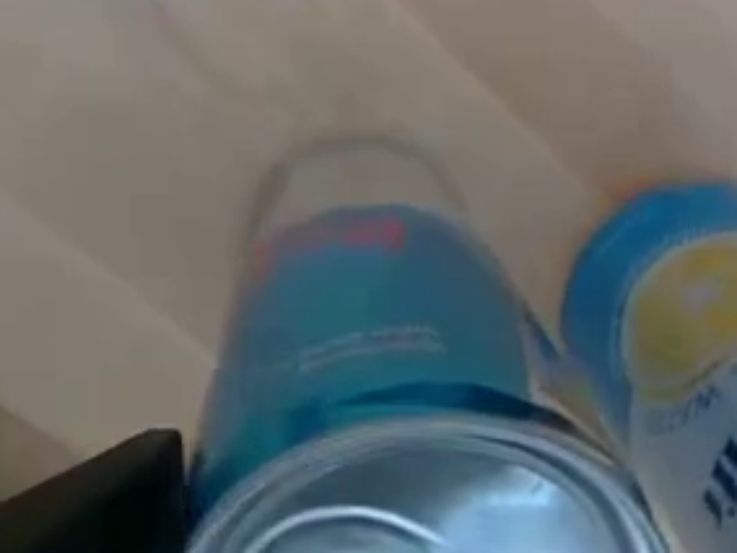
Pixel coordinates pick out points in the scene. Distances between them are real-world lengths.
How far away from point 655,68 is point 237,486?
6.21 inches

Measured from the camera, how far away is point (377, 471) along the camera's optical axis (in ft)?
0.251

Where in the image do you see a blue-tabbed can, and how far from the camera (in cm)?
[403,549], 7.9 cm

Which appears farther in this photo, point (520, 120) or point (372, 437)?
point (520, 120)

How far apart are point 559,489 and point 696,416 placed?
68 millimetres

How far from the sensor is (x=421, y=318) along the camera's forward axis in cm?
9.5

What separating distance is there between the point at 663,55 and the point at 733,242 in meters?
0.056

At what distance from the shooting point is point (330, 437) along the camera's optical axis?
7.6 centimetres

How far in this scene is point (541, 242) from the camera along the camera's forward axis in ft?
0.687

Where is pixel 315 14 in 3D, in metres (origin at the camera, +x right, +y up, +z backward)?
(-0.012, 0.058, -0.188)

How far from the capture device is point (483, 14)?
190 millimetres

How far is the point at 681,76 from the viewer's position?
0.646 feet

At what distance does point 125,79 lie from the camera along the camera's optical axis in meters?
0.191

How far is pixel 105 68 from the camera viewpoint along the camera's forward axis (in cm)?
19.0

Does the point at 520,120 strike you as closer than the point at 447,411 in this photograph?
No

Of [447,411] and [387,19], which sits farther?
[387,19]

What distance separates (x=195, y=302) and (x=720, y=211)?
12.5cm

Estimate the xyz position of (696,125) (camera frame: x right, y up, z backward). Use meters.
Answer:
(0.079, 0.036, -0.201)
